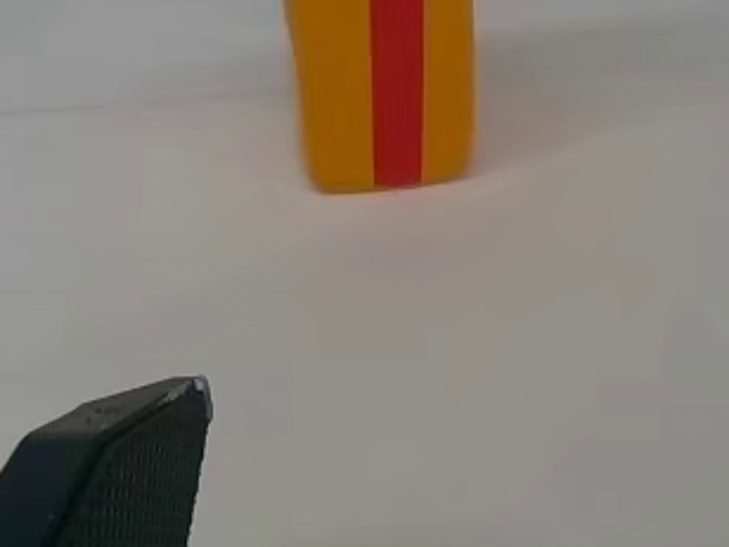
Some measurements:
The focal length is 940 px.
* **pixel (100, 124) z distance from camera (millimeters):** 262
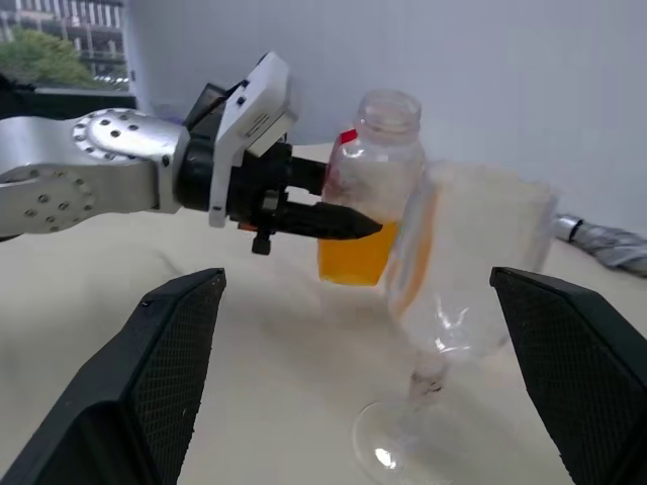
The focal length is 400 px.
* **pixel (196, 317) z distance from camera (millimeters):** 83
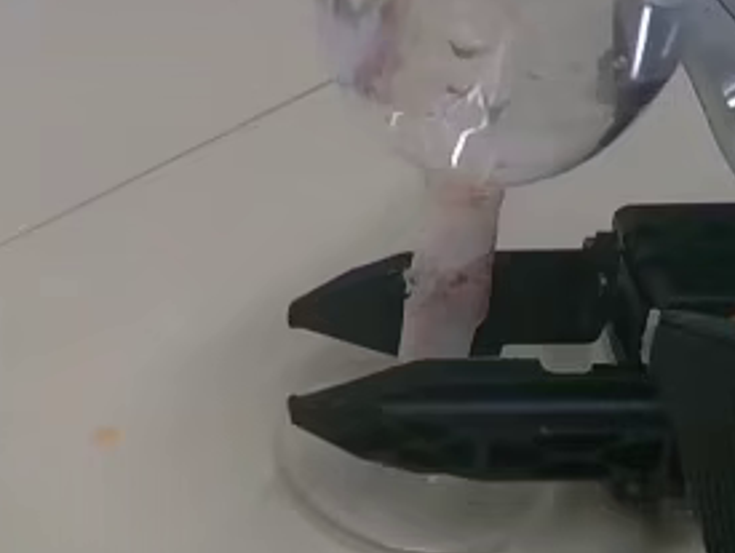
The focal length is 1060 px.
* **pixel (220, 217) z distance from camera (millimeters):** 346
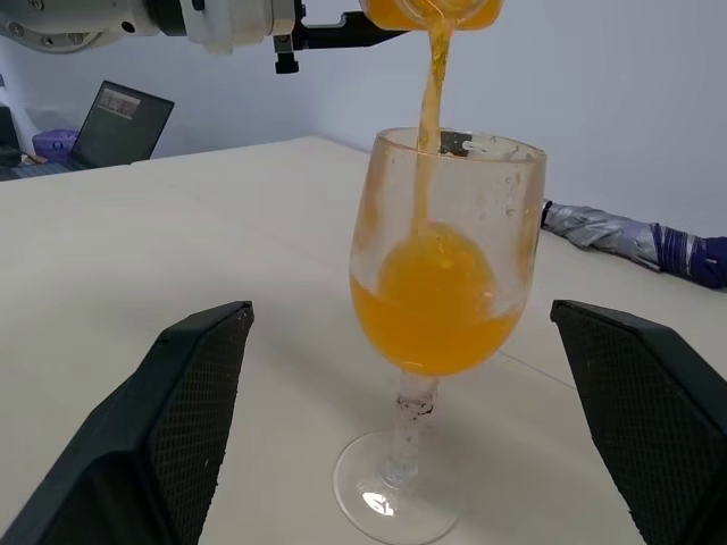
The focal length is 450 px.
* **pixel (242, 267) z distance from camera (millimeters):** 412
